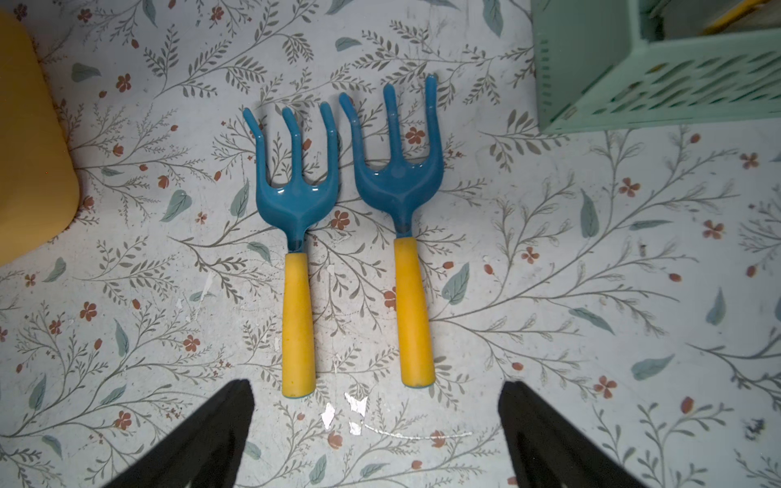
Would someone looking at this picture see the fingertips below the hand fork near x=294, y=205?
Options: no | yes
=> yes
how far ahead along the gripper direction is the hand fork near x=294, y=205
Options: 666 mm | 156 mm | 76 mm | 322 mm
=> 156 mm
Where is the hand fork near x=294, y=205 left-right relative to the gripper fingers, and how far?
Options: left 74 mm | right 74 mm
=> left 74 mm
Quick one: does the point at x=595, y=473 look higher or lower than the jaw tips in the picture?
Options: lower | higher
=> lower
